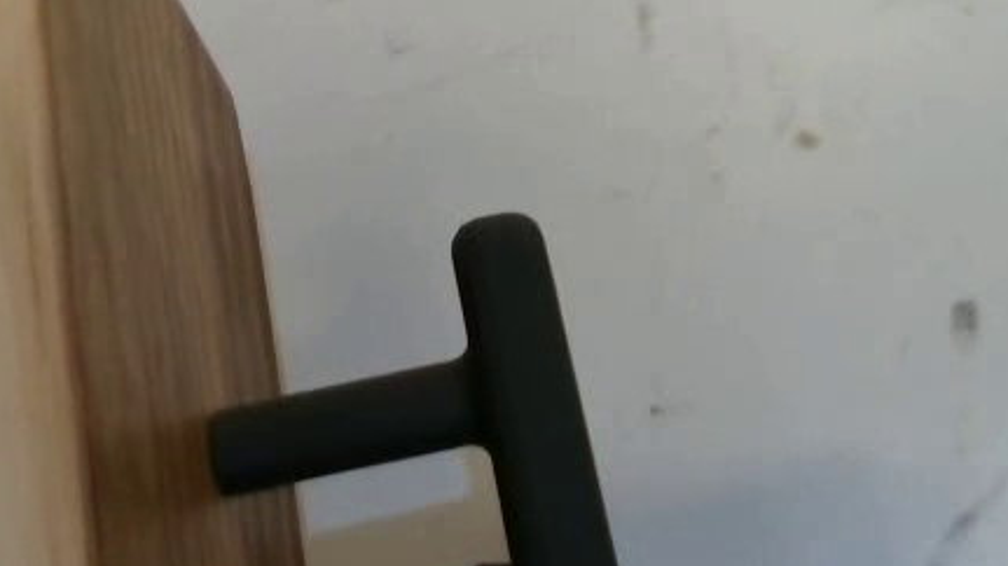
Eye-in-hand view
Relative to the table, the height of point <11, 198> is 13 centimetres.
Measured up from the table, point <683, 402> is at 0 centimetres.
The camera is 26 centimetres above the table.
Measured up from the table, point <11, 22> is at 13 centimetres.
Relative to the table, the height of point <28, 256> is 13 centimetres.
